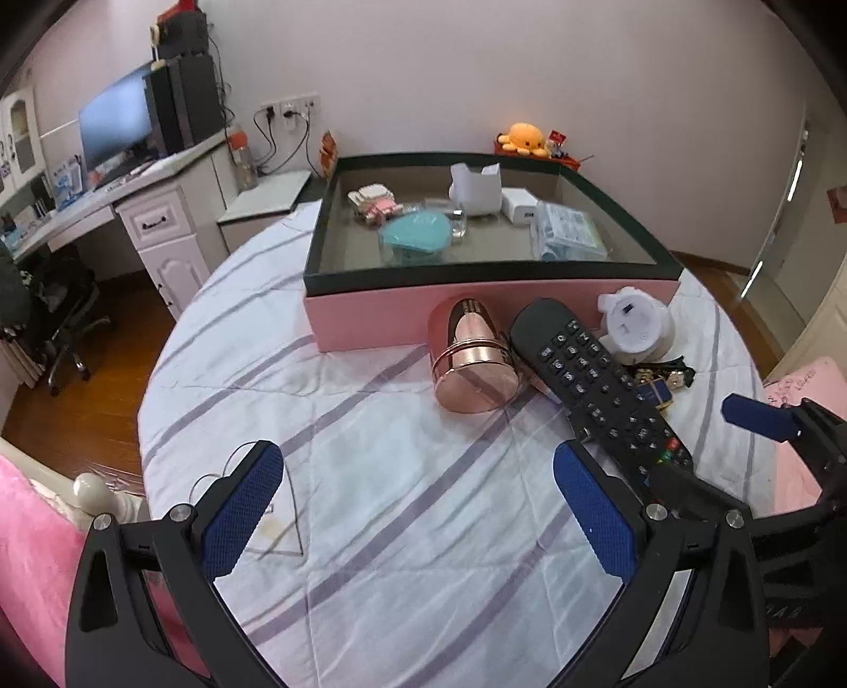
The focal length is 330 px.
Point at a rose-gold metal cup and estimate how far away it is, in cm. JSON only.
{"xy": [475, 376], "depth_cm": 15.7}
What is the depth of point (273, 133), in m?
1.060
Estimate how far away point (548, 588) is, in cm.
11.1
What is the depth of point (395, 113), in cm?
108.0
